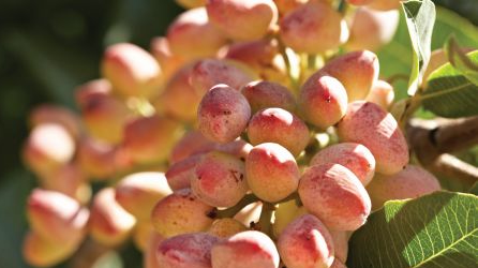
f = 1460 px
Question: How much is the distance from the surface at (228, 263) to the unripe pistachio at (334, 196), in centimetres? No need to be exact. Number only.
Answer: 4

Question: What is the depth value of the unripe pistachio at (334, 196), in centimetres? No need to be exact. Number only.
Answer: 41

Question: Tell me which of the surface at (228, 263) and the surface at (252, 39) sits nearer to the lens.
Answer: surface at (228, 263)

